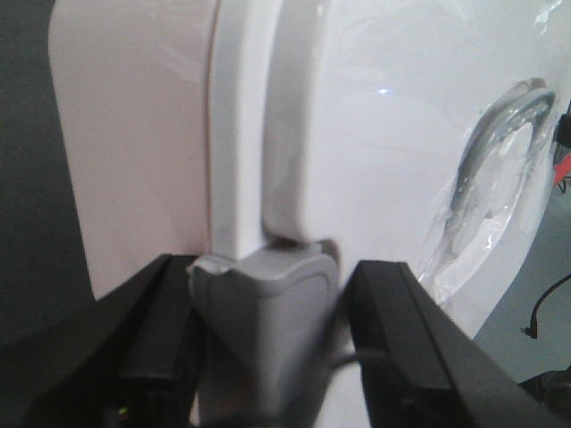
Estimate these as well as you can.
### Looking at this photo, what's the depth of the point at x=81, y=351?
approximately 2.7 in

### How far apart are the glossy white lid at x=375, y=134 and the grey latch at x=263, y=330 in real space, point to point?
approximately 2.4 in

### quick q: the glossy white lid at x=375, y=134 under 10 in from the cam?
yes

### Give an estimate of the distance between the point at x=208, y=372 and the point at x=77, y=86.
approximately 3.0 in

